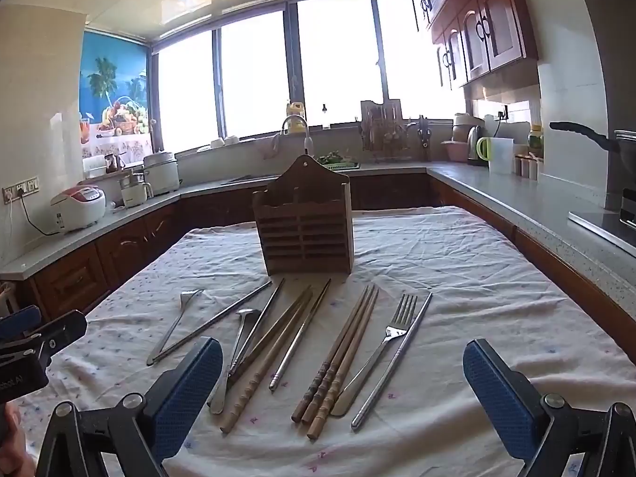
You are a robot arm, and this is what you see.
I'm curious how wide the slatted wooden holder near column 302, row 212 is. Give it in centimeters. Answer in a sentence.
The estimated width of the slatted wooden holder near column 302, row 212 is 15.2 cm.

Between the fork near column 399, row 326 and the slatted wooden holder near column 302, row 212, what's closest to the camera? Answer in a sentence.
The fork near column 399, row 326 and the slatted wooden holder near column 302, row 212 differ in depth, and the closer of them is the fork.

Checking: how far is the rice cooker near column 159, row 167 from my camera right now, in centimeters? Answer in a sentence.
The range from the camera to the rice cooker near column 159, row 167 is 166.1 cm.

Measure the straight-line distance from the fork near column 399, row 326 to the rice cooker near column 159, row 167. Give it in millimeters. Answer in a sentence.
Measured point to point, the fork near column 399, row 326 and the rice cooker near column 159, row 167 are 2019 mm apart.

